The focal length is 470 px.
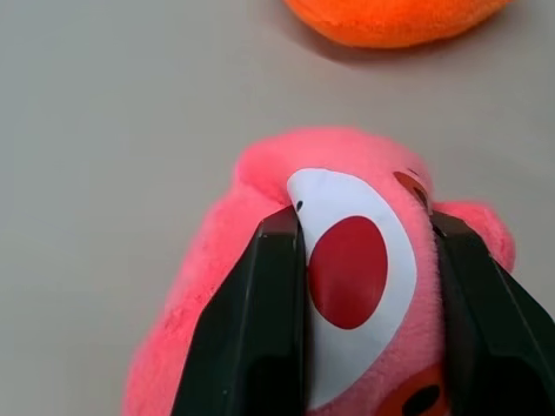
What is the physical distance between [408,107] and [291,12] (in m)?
0.06

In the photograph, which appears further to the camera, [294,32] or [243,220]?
[294,32]

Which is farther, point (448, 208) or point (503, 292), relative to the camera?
point (448, 208)

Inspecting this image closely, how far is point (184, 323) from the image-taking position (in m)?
0.09

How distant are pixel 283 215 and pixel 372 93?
0.292 feet

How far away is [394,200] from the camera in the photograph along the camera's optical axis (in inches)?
3.09

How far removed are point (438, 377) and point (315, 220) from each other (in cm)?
3.2

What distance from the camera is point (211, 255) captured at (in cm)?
10.5

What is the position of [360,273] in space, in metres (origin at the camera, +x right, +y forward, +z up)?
(0.013, 0.074, -0.010)

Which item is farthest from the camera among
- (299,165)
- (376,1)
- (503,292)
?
(376,1)

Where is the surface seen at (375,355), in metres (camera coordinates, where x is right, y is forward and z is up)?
(0.015, 0.068, -0.022)

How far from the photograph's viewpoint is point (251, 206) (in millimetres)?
108

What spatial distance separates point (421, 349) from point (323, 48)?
5.20 inches

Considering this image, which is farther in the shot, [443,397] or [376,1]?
[376,1]

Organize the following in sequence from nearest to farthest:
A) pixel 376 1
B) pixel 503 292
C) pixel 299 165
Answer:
pixel 503 292 → pixel 299 165 → pixel 376 1

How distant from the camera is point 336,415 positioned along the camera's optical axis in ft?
0.22

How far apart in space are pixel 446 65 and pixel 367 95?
0.04 metres

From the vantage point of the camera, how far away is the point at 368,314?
7.1cm

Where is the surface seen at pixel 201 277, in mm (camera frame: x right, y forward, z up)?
(-16, 102, -15)

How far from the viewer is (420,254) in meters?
0.07

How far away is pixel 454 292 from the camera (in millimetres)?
68

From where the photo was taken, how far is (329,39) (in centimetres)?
17.5
